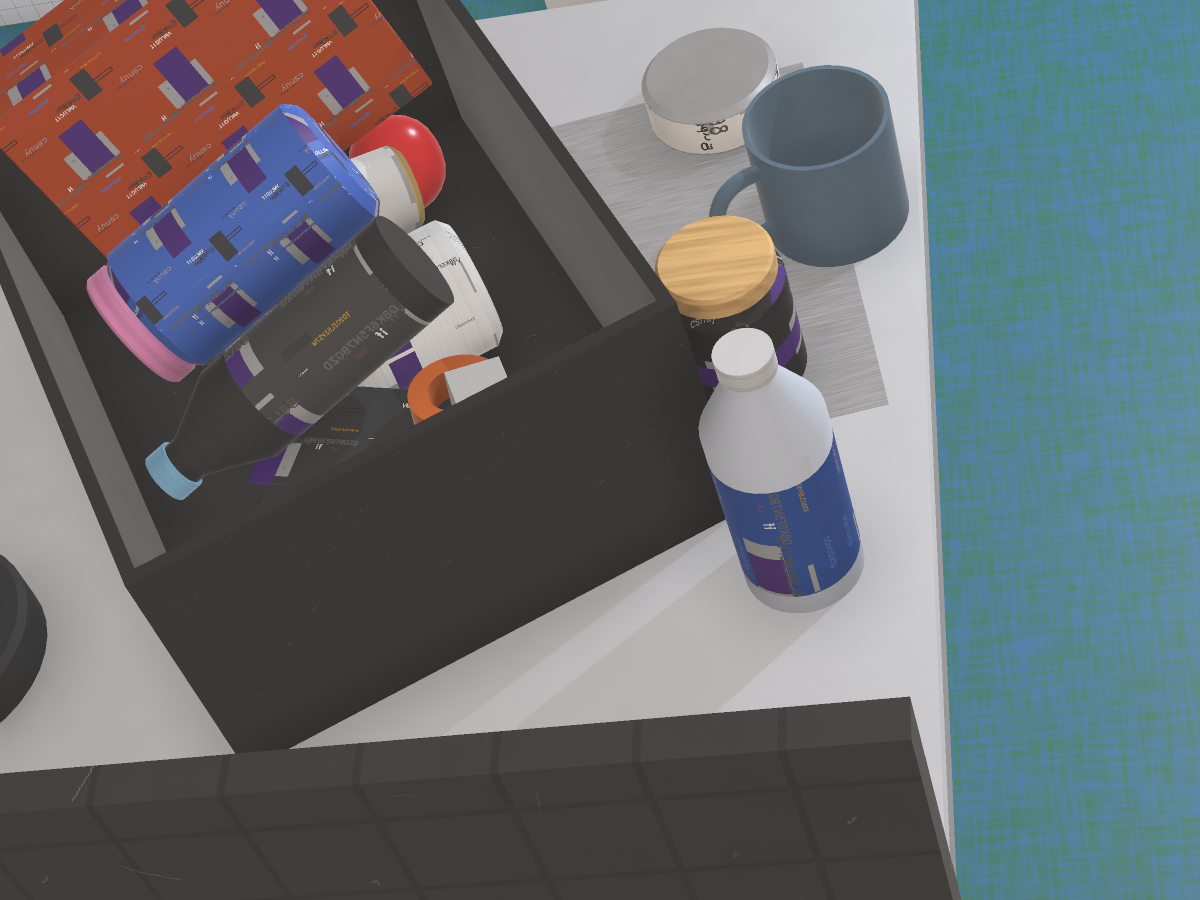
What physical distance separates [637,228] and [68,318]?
0.370m

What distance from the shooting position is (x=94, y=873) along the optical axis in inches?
41.78

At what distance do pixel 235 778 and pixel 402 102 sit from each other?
0.537 m

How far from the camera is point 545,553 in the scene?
1.269 metres

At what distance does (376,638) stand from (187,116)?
33.0cm

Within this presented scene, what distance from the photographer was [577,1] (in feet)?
8.999

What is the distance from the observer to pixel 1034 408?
7.382ft

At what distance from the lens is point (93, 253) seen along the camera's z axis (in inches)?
59.69

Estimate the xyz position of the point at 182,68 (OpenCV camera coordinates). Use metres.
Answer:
(-0.233, -0.213, 1.350)

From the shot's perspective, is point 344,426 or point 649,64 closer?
point 344,426

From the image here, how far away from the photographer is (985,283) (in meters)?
2.361

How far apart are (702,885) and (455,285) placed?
451mm

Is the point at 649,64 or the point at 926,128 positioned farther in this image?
the point at 926,128

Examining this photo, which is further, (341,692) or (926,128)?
(926,128)

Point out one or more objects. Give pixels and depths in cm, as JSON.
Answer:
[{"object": "bottle", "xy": [304, 356], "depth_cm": 125.8}, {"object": "jar", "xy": [730, 290], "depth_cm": 128.6}]

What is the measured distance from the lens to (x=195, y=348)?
1.302 metres

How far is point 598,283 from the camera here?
4.434 ft

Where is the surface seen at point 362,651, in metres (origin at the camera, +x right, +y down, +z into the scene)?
(-0.124, 0.105, 1.259)
